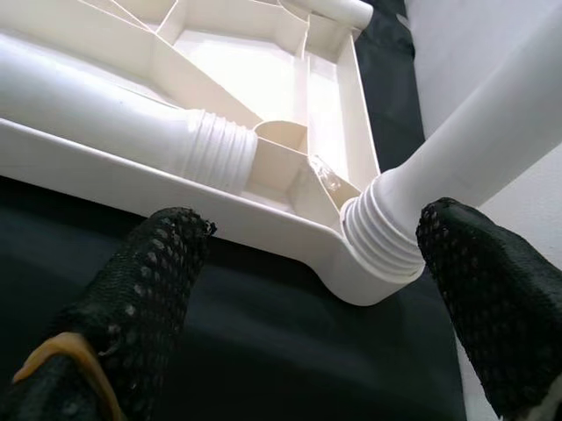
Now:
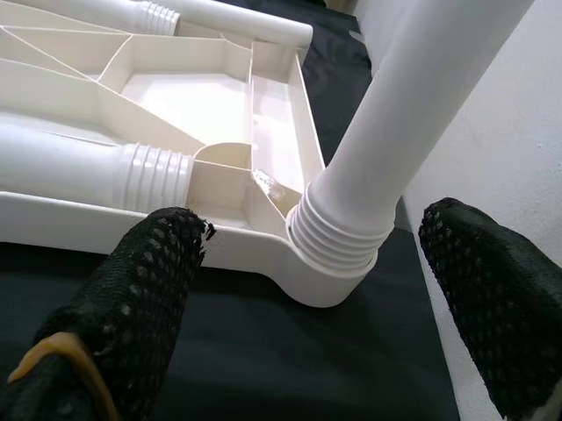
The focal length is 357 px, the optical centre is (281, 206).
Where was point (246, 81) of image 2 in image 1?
[297, 55]
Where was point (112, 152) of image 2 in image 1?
[177, 115]
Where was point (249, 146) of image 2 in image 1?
[305, 128]
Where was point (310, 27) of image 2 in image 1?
[370, 8]
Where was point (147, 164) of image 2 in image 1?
[214, 134]
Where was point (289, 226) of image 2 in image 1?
[343, 220]
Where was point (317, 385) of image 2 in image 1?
[349, 382]
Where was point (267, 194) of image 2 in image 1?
[322, 182]
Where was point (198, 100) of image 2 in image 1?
[248, 68]
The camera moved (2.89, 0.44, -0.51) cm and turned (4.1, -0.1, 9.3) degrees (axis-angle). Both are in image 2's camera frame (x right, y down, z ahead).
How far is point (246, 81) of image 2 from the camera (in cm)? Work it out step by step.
In image 1: (297, 55)
Lens distortion: small
Without the rotation = (297, 55) rotated by (-4.1, 0.1, -9.3) degrees = (275, 84)
Disparity in x = 275 - 246 = 29 px
Pixels from centre = 275 - 281 = -6 px
Depth = (focal length · move right - pixels from centre · move ahead) / disparity = (357 · 2.89 - (-6) · (-0.51)) / 29 = (1031.73 - 3.06) / 29 = 1028.67 / 29 = 35.5 cm
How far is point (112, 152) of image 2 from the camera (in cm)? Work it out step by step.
In image 1: (177, 115)
Lens distortion: small
Without the rotation = (177, 115) rotated by (-4.1, 0.1, -9.3) degrees = (168, 159)
Disparity in x = 168 - 112 = 56 px
Pixels from centre = 168 - 281 = -113 px
Depth = (focal length · move right - pixels from centre · move ahead) / disparity = (357 · 2.89 - (-113) · (-0.51)) / 56 = (1031.73 - 57.63) / 56 = 974.1 / 56 = 17.4 cm
